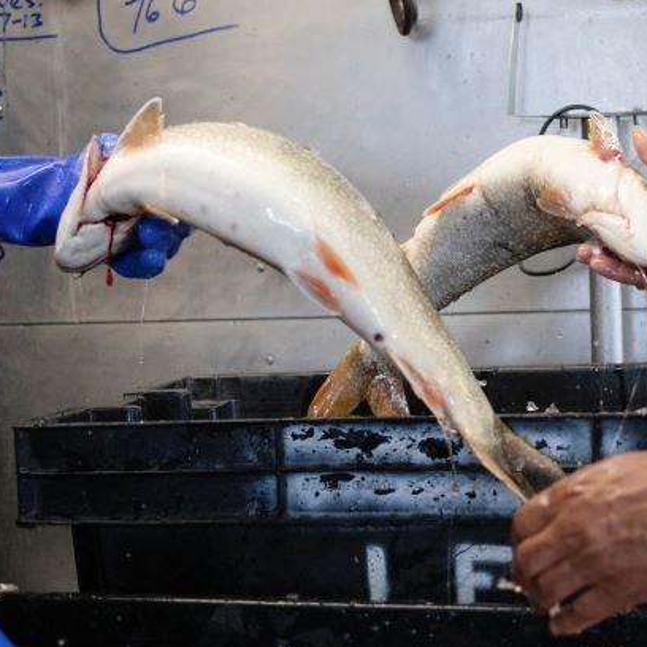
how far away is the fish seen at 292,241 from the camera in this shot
~1.70 m

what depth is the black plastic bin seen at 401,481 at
~1.69 m

